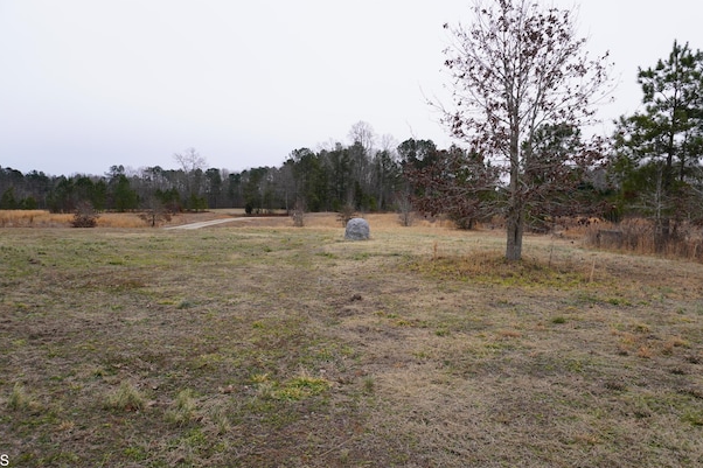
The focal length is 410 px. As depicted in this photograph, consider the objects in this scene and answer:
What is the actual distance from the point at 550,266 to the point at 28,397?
32.4 ft

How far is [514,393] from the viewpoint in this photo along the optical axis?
3437 millimetres

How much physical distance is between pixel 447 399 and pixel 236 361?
81.3 inches

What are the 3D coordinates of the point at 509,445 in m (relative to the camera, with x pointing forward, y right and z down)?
(2.68, 1.03, 1.38)

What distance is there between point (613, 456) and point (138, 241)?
15.6m

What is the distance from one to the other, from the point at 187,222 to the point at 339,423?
34.5 m

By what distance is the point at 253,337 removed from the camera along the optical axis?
4750mm

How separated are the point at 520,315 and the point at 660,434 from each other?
3.13m

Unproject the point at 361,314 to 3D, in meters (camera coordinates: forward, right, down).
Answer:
(5.95, 0.14, 1.18)

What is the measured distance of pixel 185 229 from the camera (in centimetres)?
2383

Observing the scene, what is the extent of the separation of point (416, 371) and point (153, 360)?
8.48 ft

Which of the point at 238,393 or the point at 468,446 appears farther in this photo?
the point at 238,393

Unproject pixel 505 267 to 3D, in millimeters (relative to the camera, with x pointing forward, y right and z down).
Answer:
(9290, 3473, 768)

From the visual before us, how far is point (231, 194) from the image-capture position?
2664 inches

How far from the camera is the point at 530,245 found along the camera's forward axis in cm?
1621

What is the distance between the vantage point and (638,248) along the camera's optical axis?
14.4m

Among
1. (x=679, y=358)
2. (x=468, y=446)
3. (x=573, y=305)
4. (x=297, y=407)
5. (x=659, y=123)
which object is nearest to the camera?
(x=468, y=446)

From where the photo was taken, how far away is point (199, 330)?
16.2 ft

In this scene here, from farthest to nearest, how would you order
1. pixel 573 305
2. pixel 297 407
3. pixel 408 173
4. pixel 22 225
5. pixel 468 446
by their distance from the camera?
pixel 22 225 → pixel 408 173 → pixel 573 305 → pixel 297 407 → pixel 468 446

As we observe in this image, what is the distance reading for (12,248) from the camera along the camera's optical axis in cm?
1111

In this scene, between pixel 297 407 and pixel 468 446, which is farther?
pixel 297 407

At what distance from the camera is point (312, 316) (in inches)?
228

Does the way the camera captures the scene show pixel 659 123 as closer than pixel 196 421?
No
